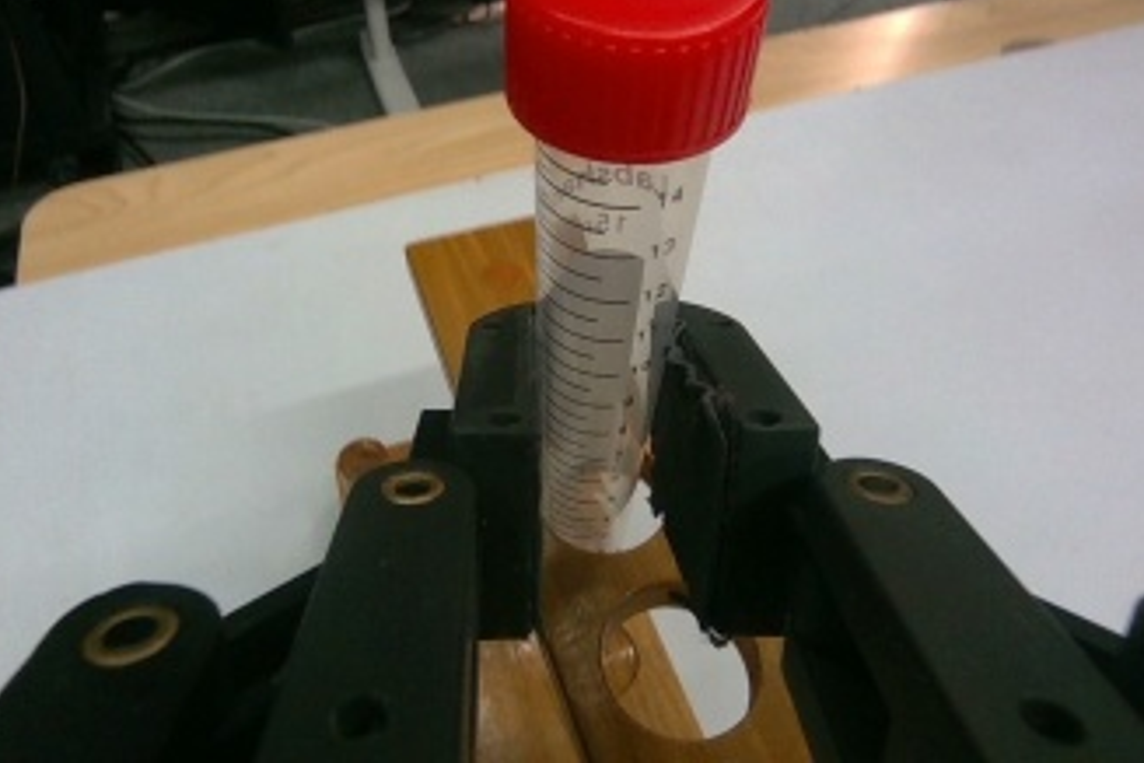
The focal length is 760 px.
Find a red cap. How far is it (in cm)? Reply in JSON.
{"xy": [638, 1], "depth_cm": 6.0}
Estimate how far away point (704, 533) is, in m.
0.081
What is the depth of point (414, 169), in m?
0.368
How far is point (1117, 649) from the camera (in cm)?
6.0
